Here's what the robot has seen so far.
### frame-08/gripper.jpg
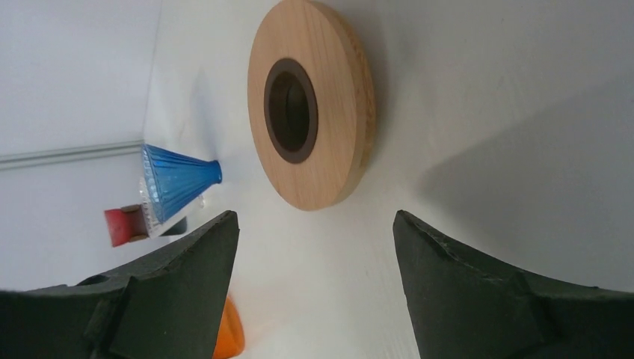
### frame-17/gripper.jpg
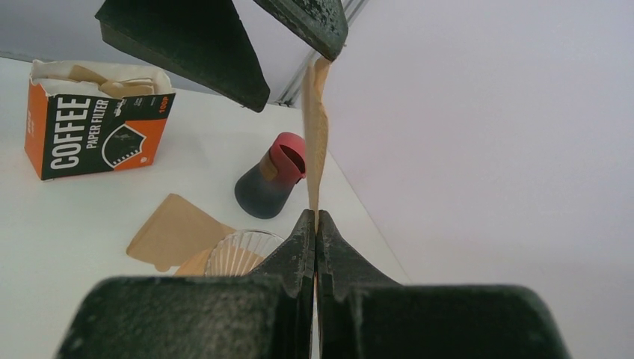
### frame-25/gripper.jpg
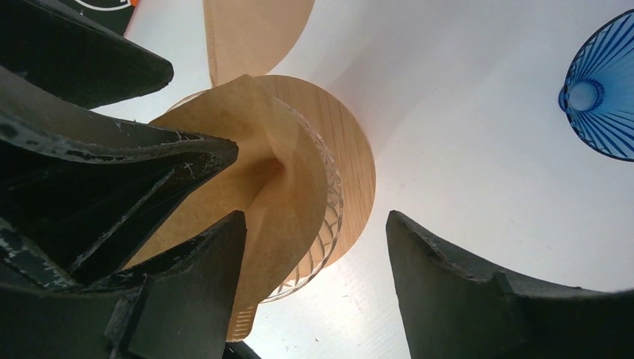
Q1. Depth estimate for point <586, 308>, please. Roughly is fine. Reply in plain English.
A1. Approximately 0.04 m.

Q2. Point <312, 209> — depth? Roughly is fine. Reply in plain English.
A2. 0.13 m, roughly.

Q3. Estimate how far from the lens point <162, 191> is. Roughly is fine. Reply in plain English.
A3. 0.12 m or so.

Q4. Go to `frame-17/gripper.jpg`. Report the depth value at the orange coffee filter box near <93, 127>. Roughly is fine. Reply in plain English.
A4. 0.36 m, roughly.

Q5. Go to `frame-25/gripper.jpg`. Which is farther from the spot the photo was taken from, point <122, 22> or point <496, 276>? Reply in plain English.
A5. Point <122, 22>, by depth.

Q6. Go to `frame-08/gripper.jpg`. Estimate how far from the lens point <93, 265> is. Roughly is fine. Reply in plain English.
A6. I'd estimate 0.85 m.

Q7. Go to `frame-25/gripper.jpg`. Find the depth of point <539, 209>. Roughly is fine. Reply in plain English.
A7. Depth: 0.29 m.

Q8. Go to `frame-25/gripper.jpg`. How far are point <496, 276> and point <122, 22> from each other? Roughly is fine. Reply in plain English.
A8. roughly 0.40 m

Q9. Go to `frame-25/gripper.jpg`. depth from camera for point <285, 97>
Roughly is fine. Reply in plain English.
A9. Close to 0.18 m.

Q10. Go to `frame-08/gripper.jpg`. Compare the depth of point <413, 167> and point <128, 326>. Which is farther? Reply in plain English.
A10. Point <413, 167> sits farther back.

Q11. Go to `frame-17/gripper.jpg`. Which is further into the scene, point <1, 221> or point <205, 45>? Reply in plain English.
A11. Point <1, 221>.

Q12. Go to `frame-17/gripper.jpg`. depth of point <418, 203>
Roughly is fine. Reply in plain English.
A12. It's roughly 0.68 m from the lens.

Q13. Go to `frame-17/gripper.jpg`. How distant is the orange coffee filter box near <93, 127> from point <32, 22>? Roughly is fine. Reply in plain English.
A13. About 0.30 m.

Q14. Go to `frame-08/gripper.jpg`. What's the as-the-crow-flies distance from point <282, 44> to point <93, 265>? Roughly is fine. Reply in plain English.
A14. Looks like 0.93 m.

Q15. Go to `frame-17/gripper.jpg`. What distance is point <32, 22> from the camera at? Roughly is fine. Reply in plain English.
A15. Looks like 0.49 m.

